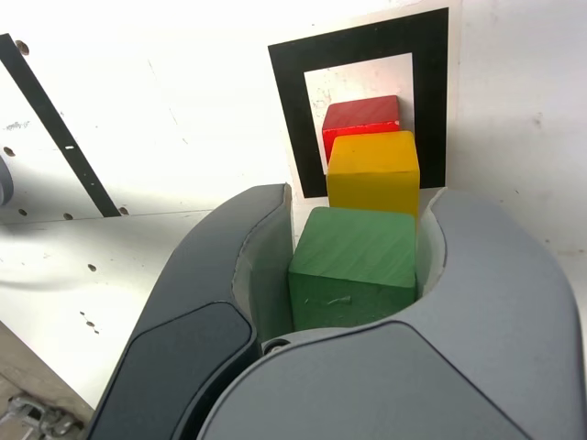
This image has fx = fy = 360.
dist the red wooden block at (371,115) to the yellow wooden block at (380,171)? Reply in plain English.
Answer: Measured in 3D, the distance from the red wooden block at (371,115) to the yellow wooden block at (380,171) is 2.0 inches.
